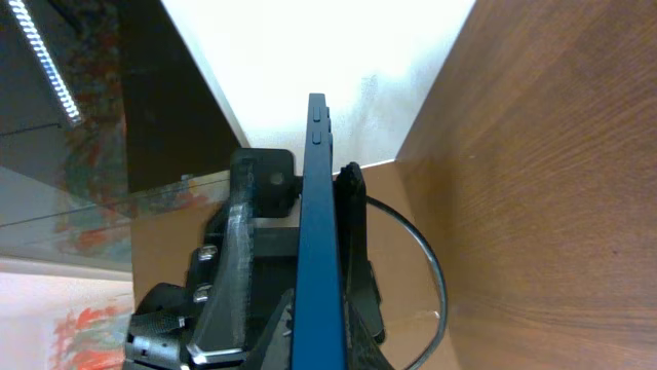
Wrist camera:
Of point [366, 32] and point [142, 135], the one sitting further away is point [142, 135].
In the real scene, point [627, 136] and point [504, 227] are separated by 9.1 inches, point to point.
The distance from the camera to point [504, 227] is 19.1 inches.
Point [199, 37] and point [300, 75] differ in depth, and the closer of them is point [199, 37].
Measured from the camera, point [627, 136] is 11.0 inches away.
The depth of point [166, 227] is 36.8 inches.
